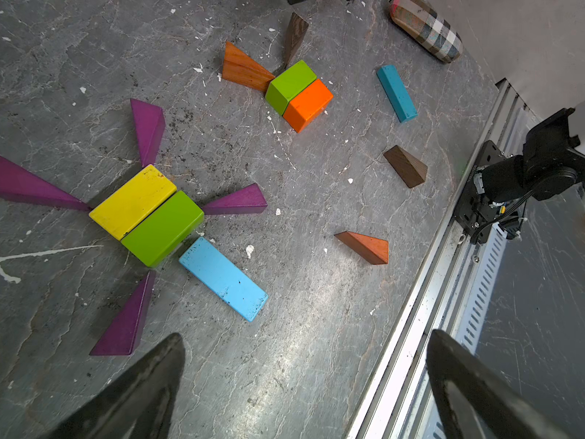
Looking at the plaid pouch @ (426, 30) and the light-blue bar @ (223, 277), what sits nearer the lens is the light-blue bar.
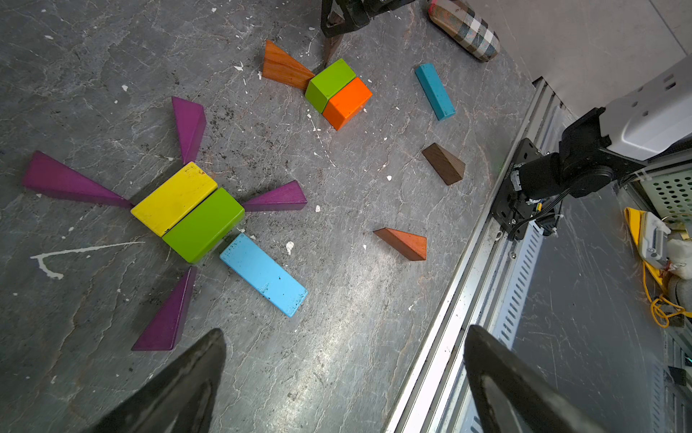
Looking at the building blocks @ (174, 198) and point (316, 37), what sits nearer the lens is the building blocks @ (174, 198).
